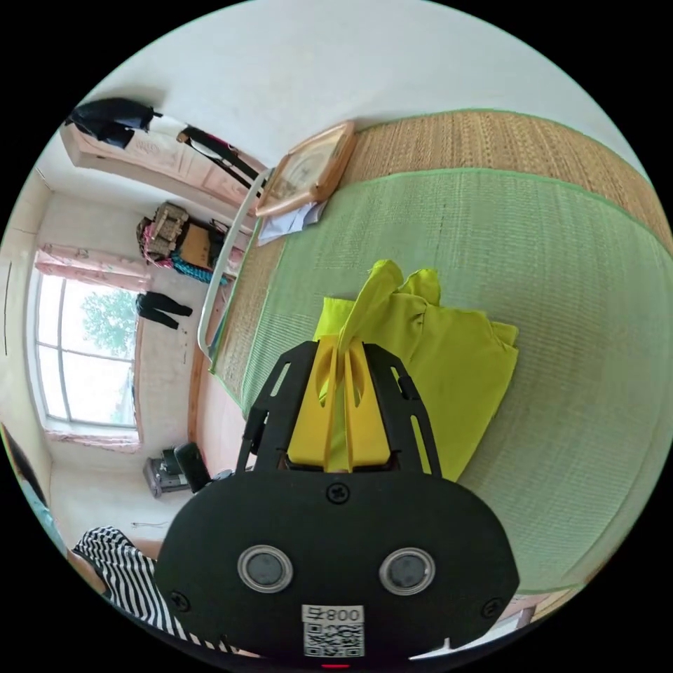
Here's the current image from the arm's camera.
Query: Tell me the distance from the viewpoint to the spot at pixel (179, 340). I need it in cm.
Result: 323.6 centimetres.
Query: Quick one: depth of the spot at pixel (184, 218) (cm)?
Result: 185.8 centimetres.
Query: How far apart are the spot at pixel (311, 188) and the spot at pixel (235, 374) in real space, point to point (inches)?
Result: 35.6 inches.
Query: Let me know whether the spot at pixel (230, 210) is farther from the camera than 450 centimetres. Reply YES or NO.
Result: NO.
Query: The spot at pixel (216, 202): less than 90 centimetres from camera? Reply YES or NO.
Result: NO.
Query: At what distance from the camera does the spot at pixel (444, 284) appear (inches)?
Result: 15.2 inches.
